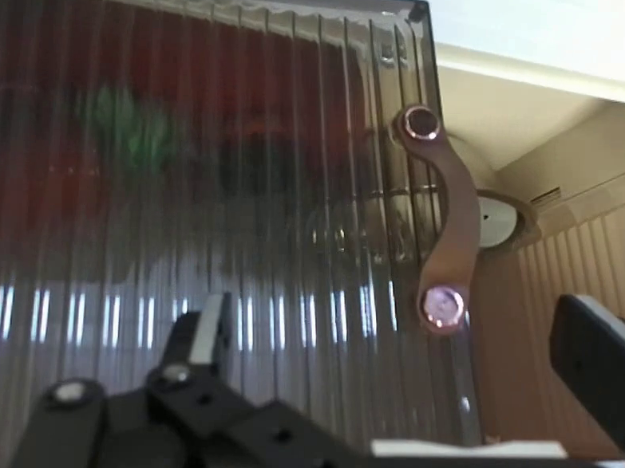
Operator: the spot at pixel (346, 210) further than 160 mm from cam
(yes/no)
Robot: yes
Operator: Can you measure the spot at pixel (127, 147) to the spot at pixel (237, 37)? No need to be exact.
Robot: approx. 76 mm
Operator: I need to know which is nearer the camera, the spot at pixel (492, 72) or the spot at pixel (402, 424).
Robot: the spot at pixel (402, 424)
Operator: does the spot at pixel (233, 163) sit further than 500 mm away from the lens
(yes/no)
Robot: no
